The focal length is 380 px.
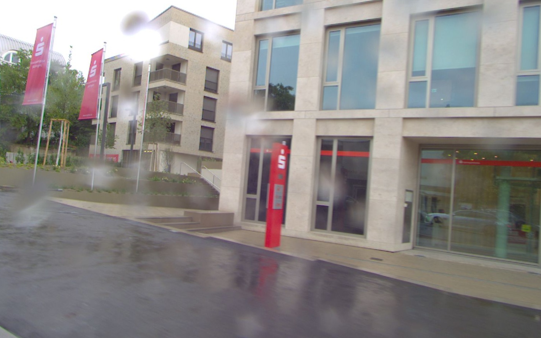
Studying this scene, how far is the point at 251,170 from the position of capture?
47.3 ft

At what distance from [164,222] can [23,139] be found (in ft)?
127

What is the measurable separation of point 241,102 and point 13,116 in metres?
37.8

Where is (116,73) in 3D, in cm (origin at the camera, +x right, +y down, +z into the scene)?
(-1712, -1017, 4053)

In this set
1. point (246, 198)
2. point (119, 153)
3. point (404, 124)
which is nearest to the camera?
point (404, 124)

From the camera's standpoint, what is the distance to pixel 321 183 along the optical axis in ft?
43.4

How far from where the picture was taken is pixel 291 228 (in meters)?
13.2

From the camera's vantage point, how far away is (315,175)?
1336 centimetres

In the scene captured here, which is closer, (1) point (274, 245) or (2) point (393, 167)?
(1) point (274, 245)

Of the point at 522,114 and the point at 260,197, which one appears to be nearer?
the point at 522,114

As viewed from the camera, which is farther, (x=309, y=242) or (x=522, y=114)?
(x=309, y=242)

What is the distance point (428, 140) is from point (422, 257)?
3.57m

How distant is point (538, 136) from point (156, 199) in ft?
47.5

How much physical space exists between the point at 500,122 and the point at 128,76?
117ft

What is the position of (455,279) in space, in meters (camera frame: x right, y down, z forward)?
(4.06, 2.36, 8.73)

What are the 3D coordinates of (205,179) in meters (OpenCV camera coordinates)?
(-4.89, 0.78, 27.97)

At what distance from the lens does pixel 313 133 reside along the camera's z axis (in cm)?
1323

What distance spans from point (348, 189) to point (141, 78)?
3032 centimetres

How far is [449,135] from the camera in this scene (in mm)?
11629

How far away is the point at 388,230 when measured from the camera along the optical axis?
39.3 feet

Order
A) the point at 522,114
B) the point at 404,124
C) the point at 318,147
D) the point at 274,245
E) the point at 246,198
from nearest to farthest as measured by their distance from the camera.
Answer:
1. the point at 274,245
2. the point at 522,114
3. the point at 404,124
4. the point at 318,147
5. the point at 246,198

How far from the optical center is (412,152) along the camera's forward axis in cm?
1285

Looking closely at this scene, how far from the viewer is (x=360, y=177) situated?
12.8 meters
